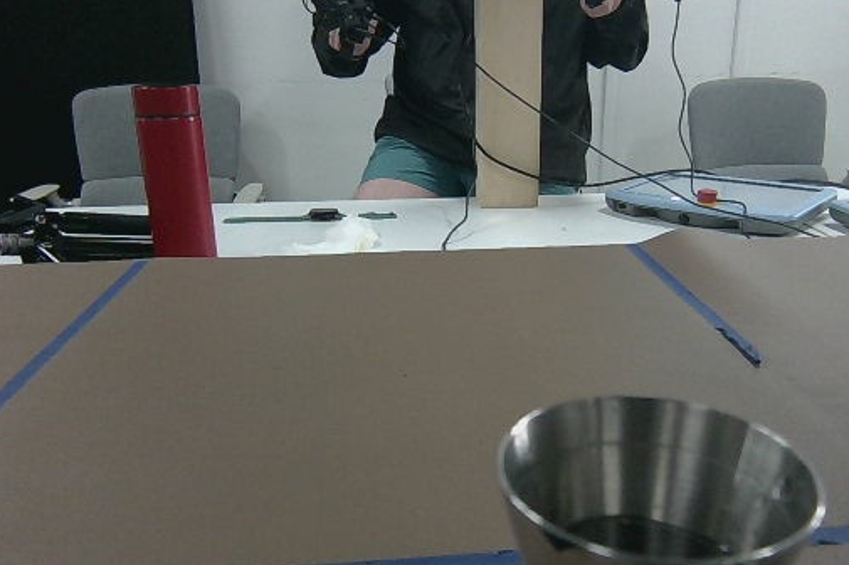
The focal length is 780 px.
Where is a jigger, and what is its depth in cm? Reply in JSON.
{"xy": [663, 513], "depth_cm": 13.7}
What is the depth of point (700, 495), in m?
0.13
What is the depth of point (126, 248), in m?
0.85
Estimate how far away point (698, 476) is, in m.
0.13
